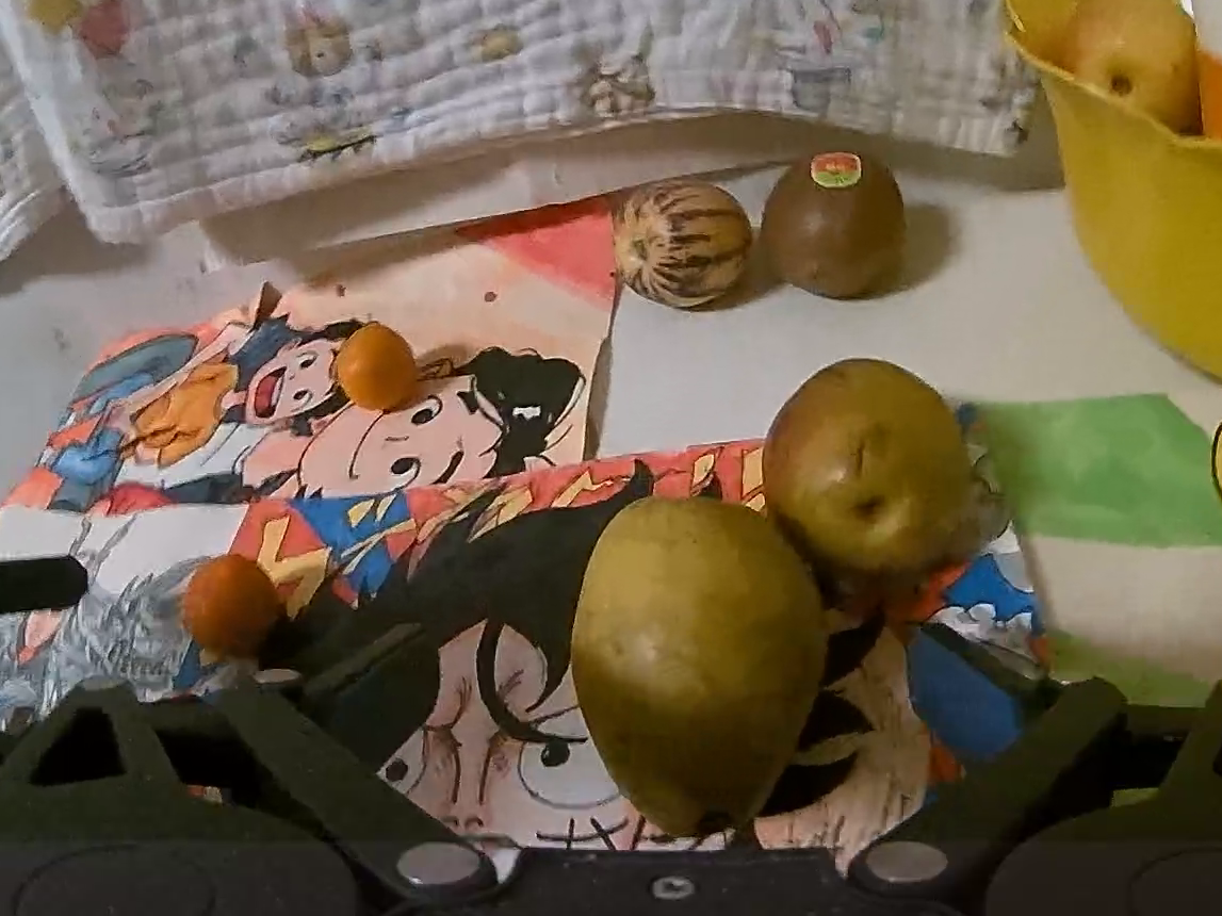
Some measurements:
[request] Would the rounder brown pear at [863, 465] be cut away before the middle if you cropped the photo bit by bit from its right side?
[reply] yes
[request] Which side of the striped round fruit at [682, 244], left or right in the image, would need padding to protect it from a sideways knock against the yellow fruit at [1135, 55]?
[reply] right
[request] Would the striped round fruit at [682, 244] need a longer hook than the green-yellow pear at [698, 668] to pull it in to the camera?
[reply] yes
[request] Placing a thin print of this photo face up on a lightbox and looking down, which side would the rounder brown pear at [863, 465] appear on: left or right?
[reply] right
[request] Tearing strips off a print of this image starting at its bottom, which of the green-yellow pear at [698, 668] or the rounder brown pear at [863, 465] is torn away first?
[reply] the green-yellow pear
